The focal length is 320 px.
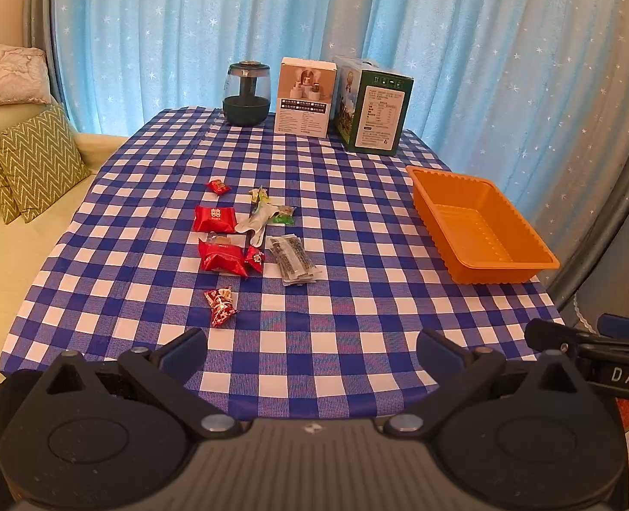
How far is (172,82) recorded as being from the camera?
1014 mm

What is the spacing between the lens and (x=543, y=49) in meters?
0.671

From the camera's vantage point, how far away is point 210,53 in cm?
91.9

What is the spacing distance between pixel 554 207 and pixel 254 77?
1.249m

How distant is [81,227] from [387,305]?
0.479 m

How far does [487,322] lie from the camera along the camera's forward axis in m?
0.395

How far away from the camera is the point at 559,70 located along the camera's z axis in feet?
2.326

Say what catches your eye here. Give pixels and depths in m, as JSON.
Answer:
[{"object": "green box", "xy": [373, 106], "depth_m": 0.659}, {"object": "dark jar", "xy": [246, 93], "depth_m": 0.752}, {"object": "counter", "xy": [364, 221], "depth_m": 0.533}, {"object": "crumpled red packet", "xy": [221, 258], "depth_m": 0.382}, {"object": "twisted red-and-white sweet", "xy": [220, 307], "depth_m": 0.342}, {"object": "small red sweet", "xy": [218, 186], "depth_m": 0.522}]

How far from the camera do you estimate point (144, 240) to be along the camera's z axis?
1.379ft

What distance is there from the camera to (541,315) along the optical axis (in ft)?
1.358

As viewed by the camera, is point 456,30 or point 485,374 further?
point 456,30

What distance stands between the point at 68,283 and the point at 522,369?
46.8 centimetres

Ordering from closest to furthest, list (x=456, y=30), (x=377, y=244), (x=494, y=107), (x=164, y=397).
(x=164, y=397)
(x=377, y=244)
(x=456, y=30)
(x=494, y=107)

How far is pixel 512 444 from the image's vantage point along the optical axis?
1.82 inches

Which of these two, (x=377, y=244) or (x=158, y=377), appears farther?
(x=377, y=244)

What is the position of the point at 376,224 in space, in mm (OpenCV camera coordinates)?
(103, -51, 529)

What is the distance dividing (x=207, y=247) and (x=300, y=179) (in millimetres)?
276

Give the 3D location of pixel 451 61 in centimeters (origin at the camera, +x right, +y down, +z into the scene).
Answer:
(45.7, -64.2, 85.1)
